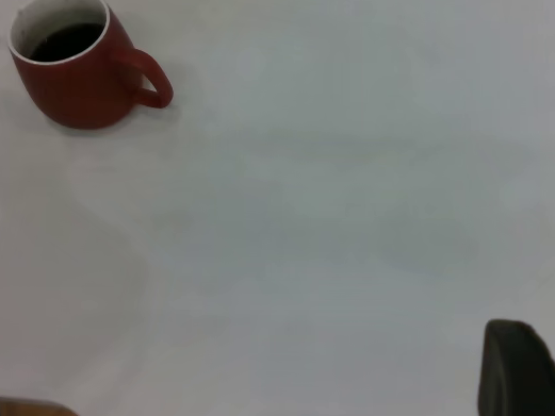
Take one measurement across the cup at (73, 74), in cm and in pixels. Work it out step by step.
Physical size ≈ 9.9 cm
Opposite edges: (36, 106), (125, 31)
Size in the image = sqrt((125 - 36)^2 + (106 - 31)^2) = 116 px
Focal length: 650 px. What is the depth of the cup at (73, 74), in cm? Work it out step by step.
Distance = focal length * physical size / size in the image = 650 * 9.9 / 116 = 55.5 cm
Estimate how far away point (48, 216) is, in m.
0.526
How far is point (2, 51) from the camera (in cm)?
61.1
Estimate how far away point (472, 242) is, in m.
0.512
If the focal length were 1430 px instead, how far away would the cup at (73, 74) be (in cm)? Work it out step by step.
Distance = focal length * physical size / size in the image = 1430 * 9.9 / 116 = 122.0 cm
